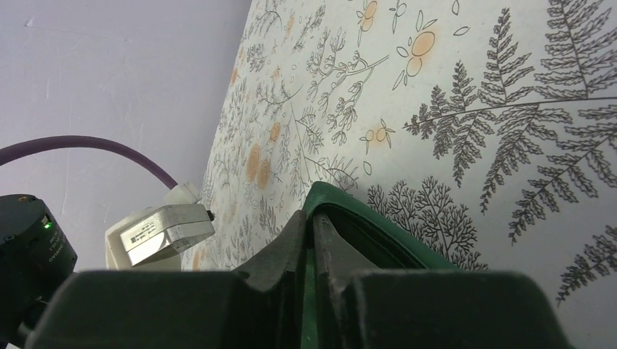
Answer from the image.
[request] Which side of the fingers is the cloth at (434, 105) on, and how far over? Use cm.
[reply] Right: 5.0 centimetres
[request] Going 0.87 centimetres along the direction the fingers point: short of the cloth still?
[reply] Yes
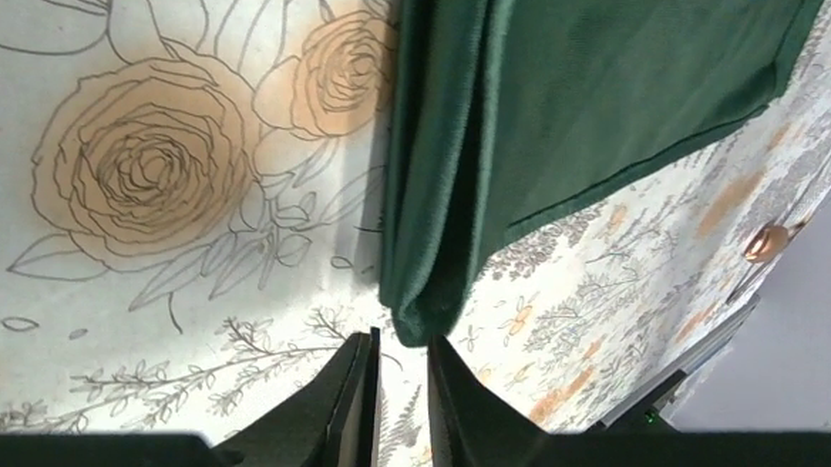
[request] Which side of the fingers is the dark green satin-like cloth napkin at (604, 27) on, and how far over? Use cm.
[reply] Right: 5.4 centimetres
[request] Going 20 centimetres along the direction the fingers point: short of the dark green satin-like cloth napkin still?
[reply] No
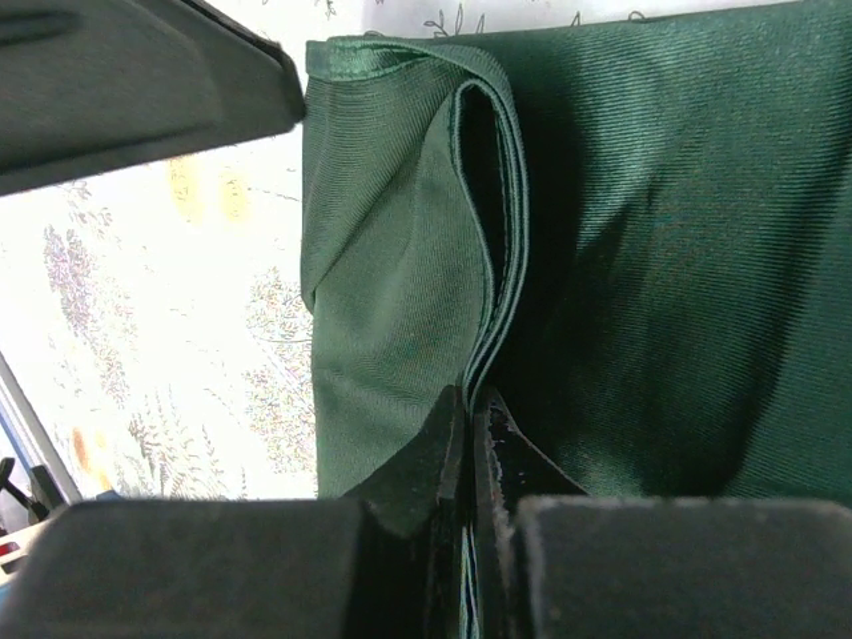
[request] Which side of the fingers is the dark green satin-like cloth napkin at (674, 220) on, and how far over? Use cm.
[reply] Right: 3.9 centimetres
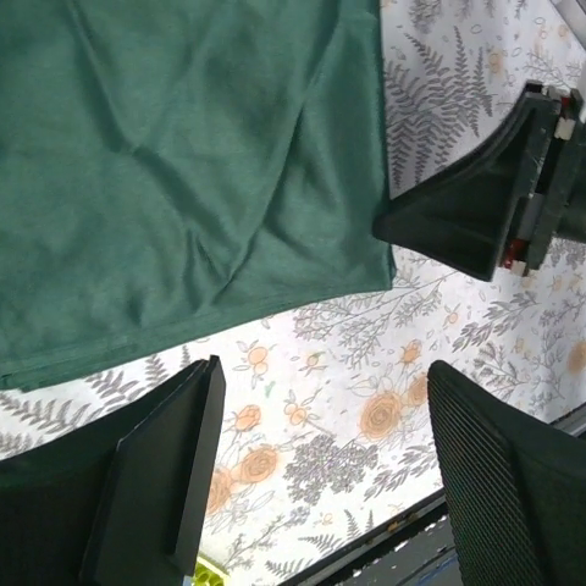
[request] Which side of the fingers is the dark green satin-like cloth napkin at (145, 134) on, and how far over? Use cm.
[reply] Left: 9.2 centimetres
